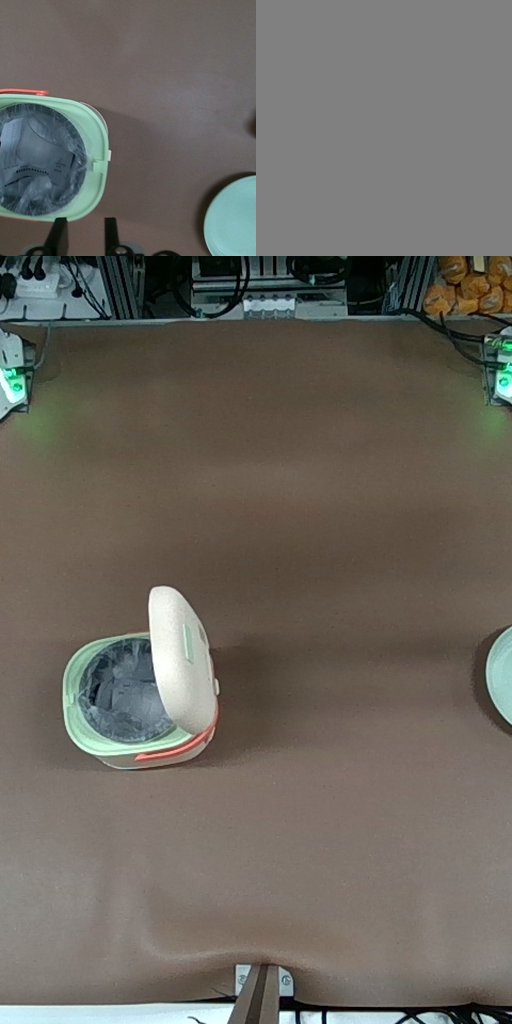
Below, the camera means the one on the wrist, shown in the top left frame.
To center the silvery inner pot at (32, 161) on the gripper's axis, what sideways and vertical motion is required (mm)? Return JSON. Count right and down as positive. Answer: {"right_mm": -76, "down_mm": -8}
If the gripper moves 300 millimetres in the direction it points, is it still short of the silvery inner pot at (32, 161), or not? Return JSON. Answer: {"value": false}
